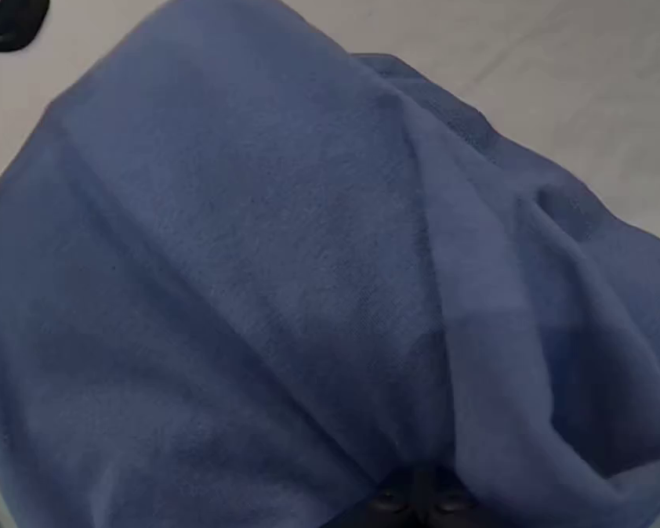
Prompt: please estimate depth for the spot at pixel (641,61)
Response: Roughly 147 mm.

Prompt: How much is the distance from the spot at pixel (641,61) to the spot at pixel (531,1)?
Response: Roughly 66 mm.

Prompt: How far away does the spot at pixel (531,1) sit from the point where this was shot?
Response: Roughly 182 mm.

Prompt: I need to know if the spot at pixel (465,2) is closer than 300 mm to the camera.
Response: Yes.

Prompt: How far is the spot at pixel (322,2) from me, looking through this camera?
Response: Roughly 222 mm.

